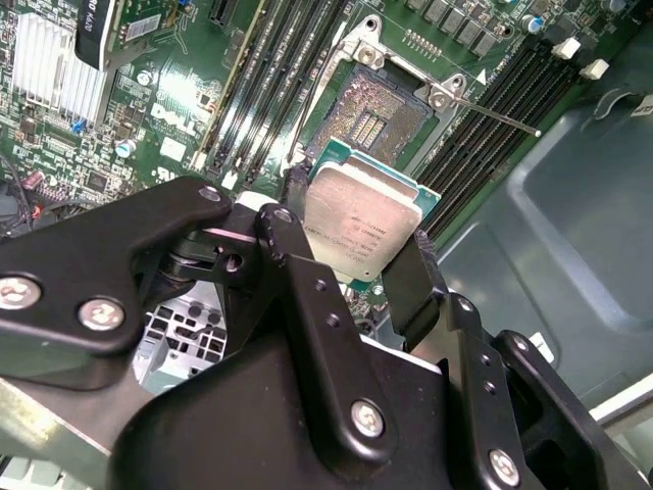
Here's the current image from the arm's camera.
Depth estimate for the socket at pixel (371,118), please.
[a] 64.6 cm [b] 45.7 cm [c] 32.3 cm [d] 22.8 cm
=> d
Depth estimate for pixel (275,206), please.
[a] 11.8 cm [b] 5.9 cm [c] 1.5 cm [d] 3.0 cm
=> a
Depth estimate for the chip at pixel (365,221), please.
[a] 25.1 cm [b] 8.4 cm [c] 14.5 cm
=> c
